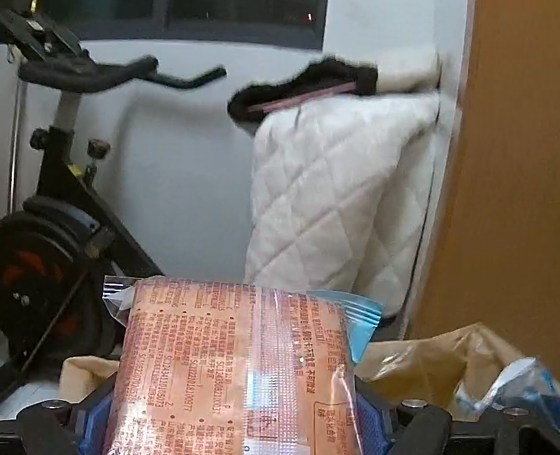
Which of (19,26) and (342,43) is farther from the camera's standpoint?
(342,43)

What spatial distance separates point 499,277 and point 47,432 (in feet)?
1.956

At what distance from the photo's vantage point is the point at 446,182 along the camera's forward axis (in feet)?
1.871

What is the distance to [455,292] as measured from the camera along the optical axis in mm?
585

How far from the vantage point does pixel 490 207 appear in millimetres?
548

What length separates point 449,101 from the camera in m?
0.756

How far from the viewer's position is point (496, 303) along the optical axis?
0.577m

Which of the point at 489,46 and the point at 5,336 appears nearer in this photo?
the point at 489,46

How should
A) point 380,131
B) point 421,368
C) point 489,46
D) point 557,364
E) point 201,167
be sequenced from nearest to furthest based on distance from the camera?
point 421,368 → point 489,46 → point 557,364 → point 380,131 → point 201,167

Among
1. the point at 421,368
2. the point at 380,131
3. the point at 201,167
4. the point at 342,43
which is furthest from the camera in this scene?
the point at 201,167

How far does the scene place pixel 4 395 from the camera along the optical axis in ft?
3.611

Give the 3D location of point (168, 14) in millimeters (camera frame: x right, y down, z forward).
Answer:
(-324, -661, 1299)

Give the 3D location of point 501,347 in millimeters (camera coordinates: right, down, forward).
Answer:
(170, 86, 317)

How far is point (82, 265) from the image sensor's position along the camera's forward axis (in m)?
1.034

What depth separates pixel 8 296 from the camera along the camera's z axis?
1.134 m

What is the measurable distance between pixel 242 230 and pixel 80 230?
443 millimetres

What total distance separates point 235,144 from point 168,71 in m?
0.278

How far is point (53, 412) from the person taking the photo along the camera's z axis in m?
0.088

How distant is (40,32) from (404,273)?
0.983 meters

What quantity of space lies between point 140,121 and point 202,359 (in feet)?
4.118

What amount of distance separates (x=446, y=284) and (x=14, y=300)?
1104 millimetres

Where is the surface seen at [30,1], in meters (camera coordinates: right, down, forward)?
(-0.792, -0.773, 1.250)

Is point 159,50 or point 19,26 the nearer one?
point 19,26
